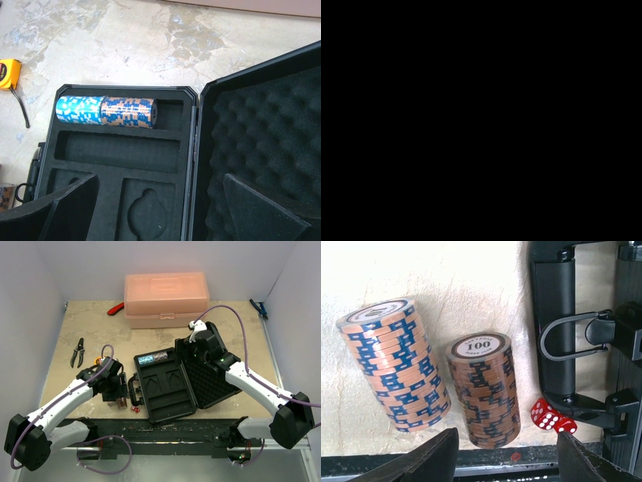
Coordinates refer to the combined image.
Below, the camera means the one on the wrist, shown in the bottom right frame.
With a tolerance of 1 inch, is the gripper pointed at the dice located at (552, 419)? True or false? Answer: false
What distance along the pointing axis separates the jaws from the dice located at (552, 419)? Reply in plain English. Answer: Along the gripper's pointing direction, the dice located at (552, 419) lies ahead of the fingertips by 1.7 inches.
